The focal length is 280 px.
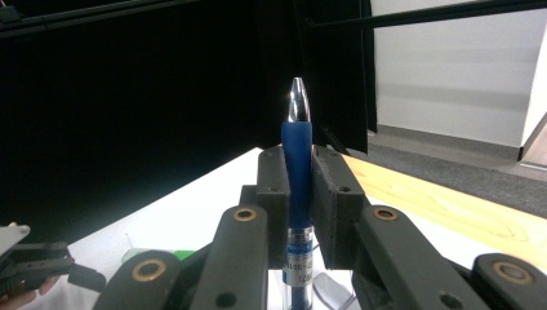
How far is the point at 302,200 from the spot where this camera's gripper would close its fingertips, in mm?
16

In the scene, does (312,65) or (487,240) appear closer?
(487,240)

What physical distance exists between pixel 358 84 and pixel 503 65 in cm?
62.5

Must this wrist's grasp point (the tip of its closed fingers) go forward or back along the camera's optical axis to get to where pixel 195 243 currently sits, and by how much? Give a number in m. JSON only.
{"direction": "forward", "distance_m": 0.282}

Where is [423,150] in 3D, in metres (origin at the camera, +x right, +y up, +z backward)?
(0.873, 0.024, -1.617)

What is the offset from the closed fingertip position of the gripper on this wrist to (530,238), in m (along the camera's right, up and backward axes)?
(0.278, -0.087, -0.198)

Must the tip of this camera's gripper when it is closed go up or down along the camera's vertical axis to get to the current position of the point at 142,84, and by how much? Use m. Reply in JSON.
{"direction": "up", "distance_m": 0.284}

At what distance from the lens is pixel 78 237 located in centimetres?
110.9

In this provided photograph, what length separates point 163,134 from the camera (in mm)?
1214

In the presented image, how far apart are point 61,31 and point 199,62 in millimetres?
487

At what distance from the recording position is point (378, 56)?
1.676 m

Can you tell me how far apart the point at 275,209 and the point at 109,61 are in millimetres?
1175

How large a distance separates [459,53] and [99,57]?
156.0cm

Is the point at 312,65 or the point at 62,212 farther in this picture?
the point at 312,65

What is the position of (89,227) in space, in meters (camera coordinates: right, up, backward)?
(-0.741, -0.297, -1.126)

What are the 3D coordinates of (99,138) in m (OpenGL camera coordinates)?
(-0.663, 0.060, -1.068)

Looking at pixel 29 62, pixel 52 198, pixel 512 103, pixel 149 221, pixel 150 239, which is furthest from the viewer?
pixel 512 103

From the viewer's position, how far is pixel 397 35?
1.531 metres

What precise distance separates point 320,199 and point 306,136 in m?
0.023

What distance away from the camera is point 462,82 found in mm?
1384

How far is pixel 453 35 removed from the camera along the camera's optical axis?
1321 mm

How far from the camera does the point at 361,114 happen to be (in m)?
1.393

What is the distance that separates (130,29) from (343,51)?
89.0 centimetres

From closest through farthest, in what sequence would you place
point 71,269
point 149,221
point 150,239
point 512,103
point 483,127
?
point 71,269
point 150,239
point 149,221
point 512,103
point 483,127

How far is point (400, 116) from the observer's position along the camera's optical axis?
1.752 m

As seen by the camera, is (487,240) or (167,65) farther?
(167,65)

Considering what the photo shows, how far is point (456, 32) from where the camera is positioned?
51.52 inches
